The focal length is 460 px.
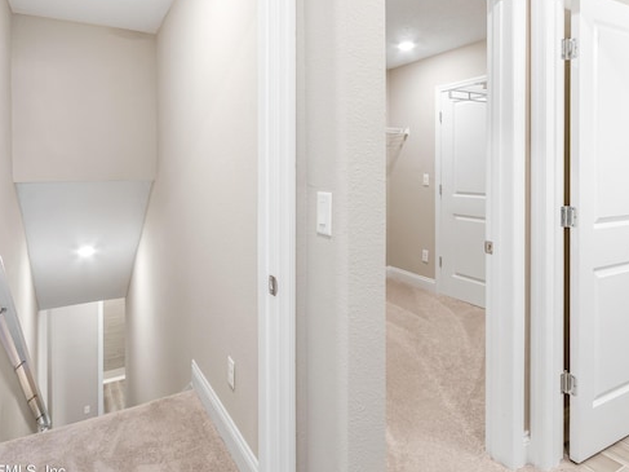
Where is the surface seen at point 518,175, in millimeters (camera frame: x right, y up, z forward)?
(880, 262, 1936)

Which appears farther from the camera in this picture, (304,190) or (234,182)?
(234,182)

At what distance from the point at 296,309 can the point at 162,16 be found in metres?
2.84

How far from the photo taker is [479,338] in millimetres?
3446

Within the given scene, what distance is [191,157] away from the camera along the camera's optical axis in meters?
2.75

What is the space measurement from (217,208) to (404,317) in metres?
2.21

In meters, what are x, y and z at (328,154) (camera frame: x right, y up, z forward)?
(0.04, 0.23, 1.28)

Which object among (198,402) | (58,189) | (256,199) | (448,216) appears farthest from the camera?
(448,216)

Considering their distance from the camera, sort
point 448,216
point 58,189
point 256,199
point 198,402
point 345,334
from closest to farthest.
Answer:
point 345,334 → point 256,199 → point 198,402 → point 58,189 → point 448,216

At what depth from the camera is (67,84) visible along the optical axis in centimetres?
355

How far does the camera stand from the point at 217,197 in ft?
7.40

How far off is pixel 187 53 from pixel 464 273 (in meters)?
3.08

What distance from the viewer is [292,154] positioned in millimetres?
1397

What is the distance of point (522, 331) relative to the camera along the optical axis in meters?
2.00

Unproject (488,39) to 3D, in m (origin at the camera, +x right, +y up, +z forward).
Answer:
(0.77, 0.87, 1.97)

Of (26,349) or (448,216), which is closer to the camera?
(26,349)

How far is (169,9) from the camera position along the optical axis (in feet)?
10.5

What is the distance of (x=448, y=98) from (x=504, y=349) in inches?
121

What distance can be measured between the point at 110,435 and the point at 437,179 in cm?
359

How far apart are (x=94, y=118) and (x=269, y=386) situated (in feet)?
10.1

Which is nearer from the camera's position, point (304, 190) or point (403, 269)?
point (304, 190)

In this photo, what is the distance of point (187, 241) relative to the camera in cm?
293

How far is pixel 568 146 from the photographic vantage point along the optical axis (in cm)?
201
